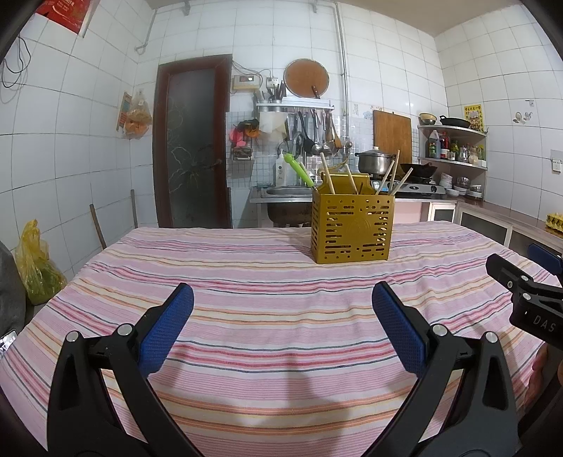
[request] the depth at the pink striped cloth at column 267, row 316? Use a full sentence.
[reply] Looking through the camera, the pink striped cloth at column 267, row 316 is about 0.25 m away.
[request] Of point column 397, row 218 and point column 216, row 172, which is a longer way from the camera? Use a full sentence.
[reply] Of point column 397, row 218 and point column 216, row 172, the camera is farther from point column 216, row 172.
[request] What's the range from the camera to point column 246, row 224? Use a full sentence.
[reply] Point column 246, row 224 lies at roughly 1.74 m from the camera.
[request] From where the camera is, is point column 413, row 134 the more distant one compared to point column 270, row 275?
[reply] Yes.
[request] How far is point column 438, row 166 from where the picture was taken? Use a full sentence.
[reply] The scene depth at point column 438, row 166 is 1.73 m.
